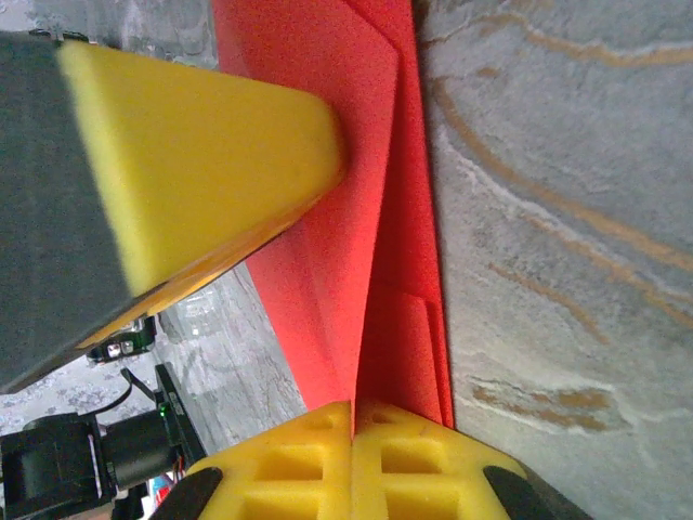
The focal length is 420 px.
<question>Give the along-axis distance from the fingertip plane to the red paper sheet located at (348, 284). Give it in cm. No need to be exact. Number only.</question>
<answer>1</answer>
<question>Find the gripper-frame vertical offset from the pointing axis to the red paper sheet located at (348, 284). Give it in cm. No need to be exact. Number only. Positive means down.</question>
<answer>-3</answer>
